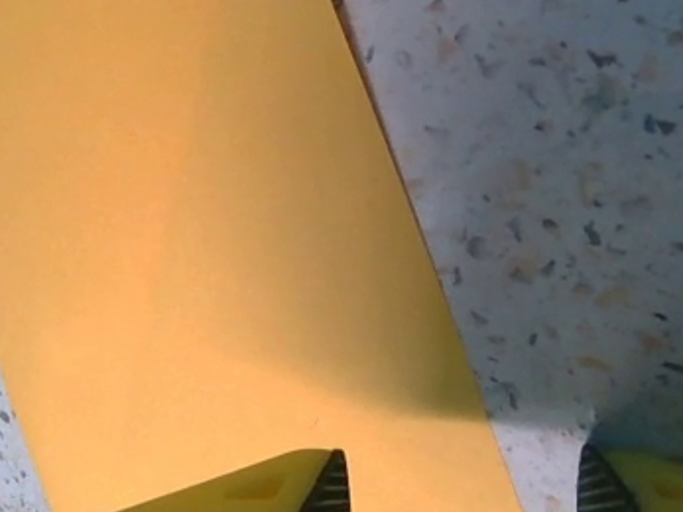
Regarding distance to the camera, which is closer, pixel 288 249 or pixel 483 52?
pixel 483 52

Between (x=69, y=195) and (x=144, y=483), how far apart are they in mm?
61

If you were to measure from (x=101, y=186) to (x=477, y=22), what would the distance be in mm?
74

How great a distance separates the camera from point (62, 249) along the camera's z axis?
14.4 cm

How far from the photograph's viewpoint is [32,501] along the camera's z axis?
19.9cm

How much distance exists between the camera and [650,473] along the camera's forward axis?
7.9 centimetres

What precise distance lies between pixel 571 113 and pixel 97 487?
139 millimetres

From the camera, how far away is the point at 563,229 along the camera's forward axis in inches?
3.16

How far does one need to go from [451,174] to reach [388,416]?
0.130ft

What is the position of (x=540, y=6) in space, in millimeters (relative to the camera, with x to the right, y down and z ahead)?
(19, -24, 72)

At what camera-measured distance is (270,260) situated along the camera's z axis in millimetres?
111

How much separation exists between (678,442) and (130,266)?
89 mm

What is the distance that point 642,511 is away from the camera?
0.230 feet

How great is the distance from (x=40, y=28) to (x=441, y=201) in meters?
0.071

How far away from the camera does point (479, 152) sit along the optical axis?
3.25 inches

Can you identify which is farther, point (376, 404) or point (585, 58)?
point (376, 404)

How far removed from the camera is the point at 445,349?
0.098 meters

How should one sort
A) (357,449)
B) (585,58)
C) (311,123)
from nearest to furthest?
(585,58)
(311,123)
(357,449)

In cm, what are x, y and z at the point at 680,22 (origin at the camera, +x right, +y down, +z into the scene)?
(3.0, -2.1, 6.4)

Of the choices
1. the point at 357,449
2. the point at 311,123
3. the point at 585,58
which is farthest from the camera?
the point at 357,449

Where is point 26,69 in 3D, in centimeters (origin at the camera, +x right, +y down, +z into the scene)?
(-4.9, -3.0, 12.8)

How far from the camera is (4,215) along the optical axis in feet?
0.496
